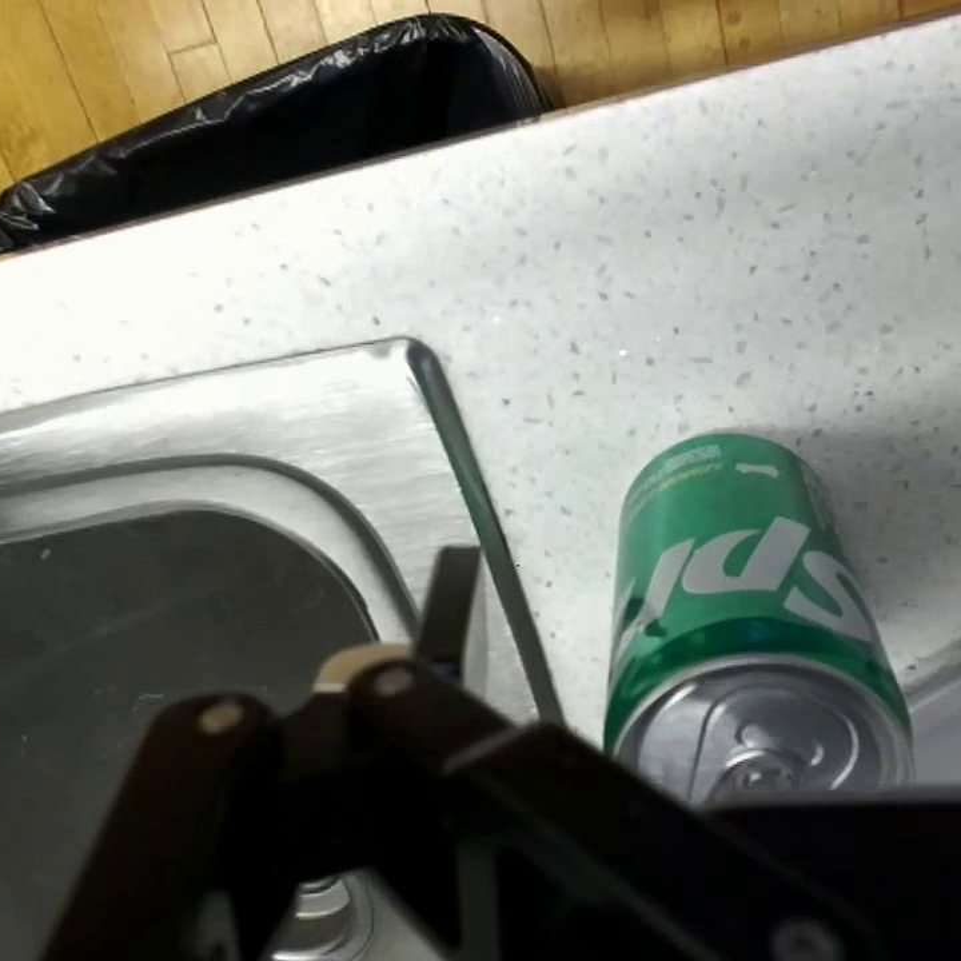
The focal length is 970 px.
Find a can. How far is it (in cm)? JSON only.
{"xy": [753, 689], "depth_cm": 17.0}
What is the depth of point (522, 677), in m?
0.295
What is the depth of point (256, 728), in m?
0.105
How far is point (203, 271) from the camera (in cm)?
25.5
